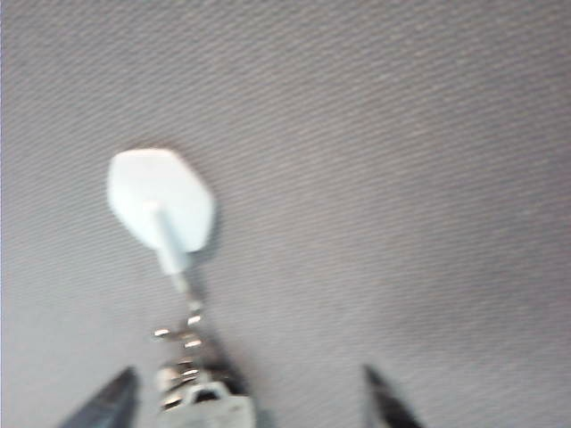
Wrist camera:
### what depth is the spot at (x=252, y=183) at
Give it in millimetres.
The camera is 96 mm from the spot at (x=252, y=183).

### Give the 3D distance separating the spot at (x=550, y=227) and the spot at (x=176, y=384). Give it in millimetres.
Close to 123 mm.

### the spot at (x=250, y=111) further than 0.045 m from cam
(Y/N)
Y

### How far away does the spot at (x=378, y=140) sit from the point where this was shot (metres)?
Close to 0.081 m.

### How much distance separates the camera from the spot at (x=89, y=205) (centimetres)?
Roughly 11.9 cm.

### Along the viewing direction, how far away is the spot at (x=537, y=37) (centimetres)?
Somewhere near 6.4 cm.

